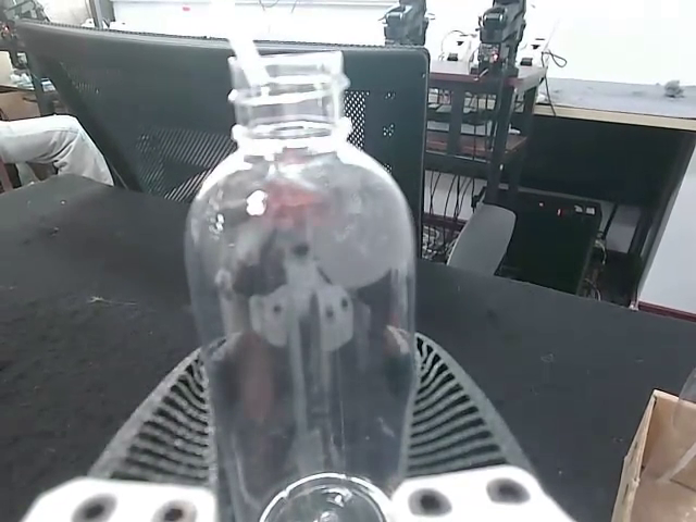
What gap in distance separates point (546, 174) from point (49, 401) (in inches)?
53.99

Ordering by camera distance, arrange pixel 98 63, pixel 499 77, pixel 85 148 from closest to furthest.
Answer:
pixel 98 63 < pixel 499 77 < pixel 85 148

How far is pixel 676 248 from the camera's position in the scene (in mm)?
1320

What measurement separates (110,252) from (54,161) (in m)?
1.717

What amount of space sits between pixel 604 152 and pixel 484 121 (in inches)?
16.20

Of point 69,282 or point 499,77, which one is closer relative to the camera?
point 69,282

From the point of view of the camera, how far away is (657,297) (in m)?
1.406

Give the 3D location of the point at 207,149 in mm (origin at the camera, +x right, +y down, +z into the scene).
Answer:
(-161, -127, 592)

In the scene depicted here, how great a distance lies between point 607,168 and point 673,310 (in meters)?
0.448

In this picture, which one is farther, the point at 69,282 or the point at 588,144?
the point at 588,144

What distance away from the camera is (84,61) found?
0.573 m

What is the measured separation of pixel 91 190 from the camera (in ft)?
2.182

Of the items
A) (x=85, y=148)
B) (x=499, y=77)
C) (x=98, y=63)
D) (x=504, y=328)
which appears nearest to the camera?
(x=504, y=328)

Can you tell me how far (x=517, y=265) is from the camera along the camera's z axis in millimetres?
1478

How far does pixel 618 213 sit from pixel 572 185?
0.483 ft

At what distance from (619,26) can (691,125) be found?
1.217 ft

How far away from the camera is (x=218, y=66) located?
0.492 meters

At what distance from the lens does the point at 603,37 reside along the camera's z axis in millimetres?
1320

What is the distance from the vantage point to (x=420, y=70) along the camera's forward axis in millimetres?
421

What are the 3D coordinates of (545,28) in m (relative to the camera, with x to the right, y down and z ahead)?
(0.562, -0.625, 1.367)

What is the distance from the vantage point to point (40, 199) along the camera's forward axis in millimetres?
642

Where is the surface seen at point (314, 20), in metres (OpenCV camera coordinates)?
(-0.093, -0.818, 1.724)
